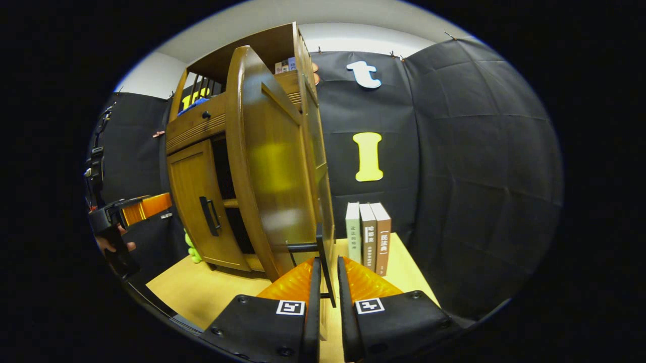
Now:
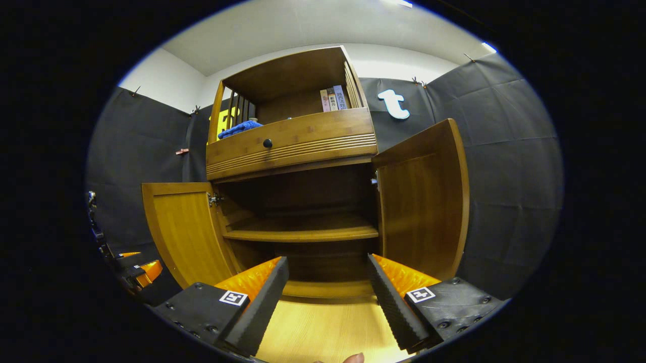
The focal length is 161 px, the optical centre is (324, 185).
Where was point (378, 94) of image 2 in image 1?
[347, 65]
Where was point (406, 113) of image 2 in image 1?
[377, 82]
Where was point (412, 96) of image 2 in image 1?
[387, 68]
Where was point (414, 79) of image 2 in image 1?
[391, 53]
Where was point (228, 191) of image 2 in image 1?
hidden
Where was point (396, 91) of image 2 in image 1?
[368, 63]
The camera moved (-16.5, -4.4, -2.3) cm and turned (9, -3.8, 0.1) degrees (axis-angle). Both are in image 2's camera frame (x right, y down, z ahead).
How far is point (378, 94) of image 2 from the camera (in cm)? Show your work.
Match in image 1: (347, 65)
Lens distortion: too large to triangulate
Depth: about 89.3 cm
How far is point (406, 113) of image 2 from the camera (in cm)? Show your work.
Match in image 1: (377, 82)
Lens distortion: too large to triangulate
Depth: about 87.8 cm
